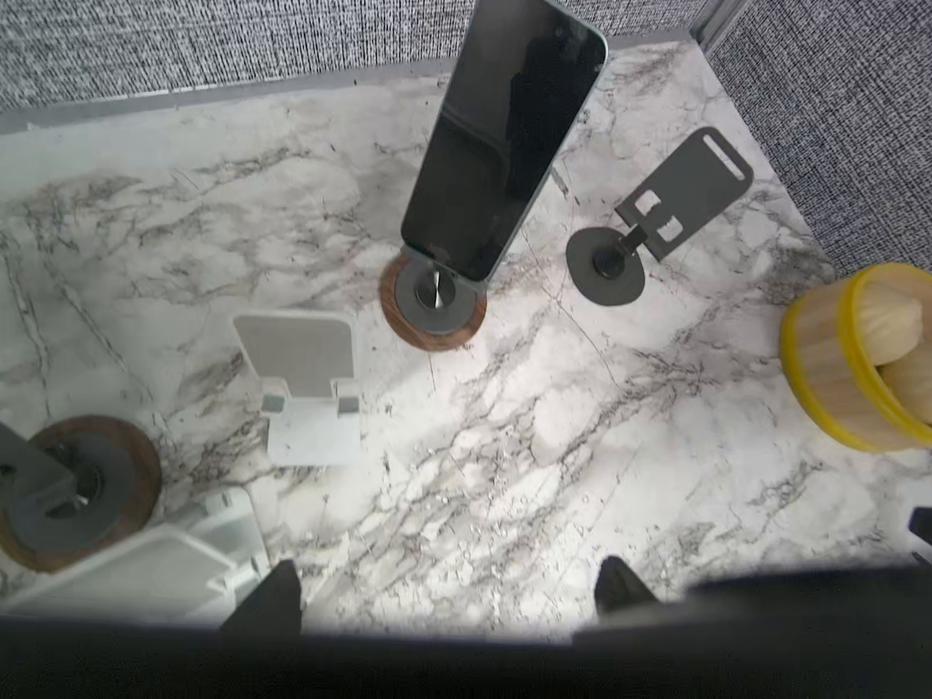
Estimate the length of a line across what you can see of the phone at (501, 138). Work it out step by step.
Real size ~ 7.0 cm
Opposite edges: (441, 107), (551, 164)
Size in pixels = sqrt((551 - 441)**2 + (164 - 107)**2) = 124 px
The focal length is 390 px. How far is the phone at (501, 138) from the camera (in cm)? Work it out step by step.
Depth = focal length * real size / size in pixels = 390 * 7.0 / 124 = 22.0 cm
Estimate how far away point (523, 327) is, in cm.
35.6
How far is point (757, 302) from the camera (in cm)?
41.3
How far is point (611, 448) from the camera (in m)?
0.340
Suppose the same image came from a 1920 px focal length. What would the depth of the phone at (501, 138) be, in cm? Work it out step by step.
Depth = focal length * real size / size in pixels = 1920 * 7.0 / 124 = 108.4 cm
